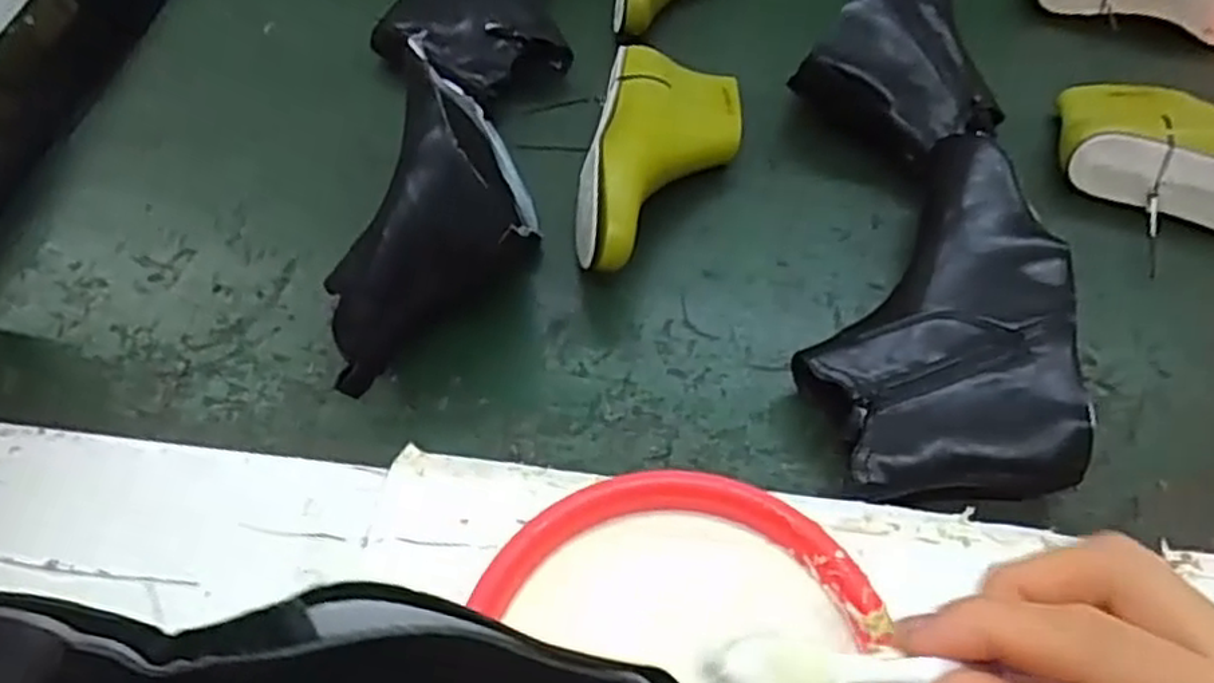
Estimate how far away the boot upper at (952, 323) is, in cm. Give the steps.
Edge pixels: (948, 136), (948, 499)
Physical size ≈ 23.5 cm
Size in the image = 499 − 136 = 363 px
Focal length ≈ 860 px
Depth = focal length × physical size / size in the image = 860 × 23.5 / 363 = 55.7 cm
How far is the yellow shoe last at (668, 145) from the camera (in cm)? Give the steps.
Edge pixels: (659, 51), (593, 271)
Physical size ≈ 17.0 cm
Size in the image = √((659 − 593)² + (271 − 51)²) = 230 px
Depth = focal length × physical size / size in the image = 860 × 17.0 / 230 = 63.6 cm
